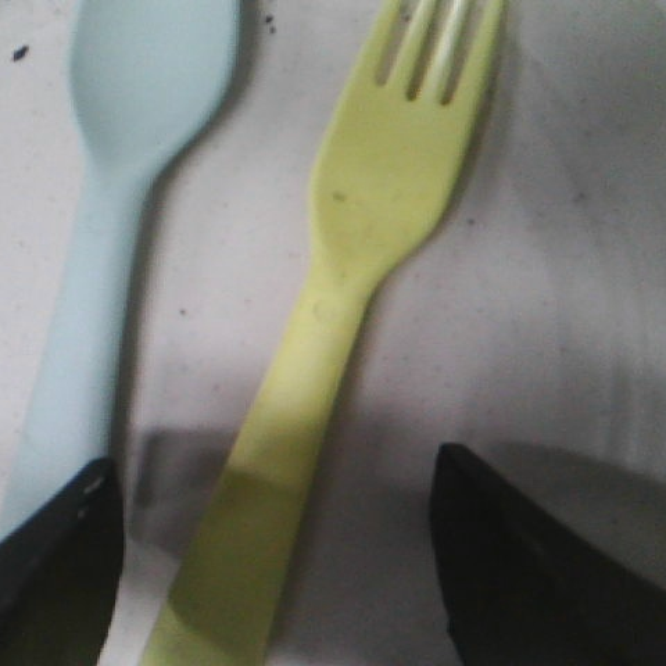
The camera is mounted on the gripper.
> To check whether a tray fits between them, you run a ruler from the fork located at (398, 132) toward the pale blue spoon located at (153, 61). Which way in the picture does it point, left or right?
Left
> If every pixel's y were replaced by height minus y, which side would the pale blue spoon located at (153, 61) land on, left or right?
Left
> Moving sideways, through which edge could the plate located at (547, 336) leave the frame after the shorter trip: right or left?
Right
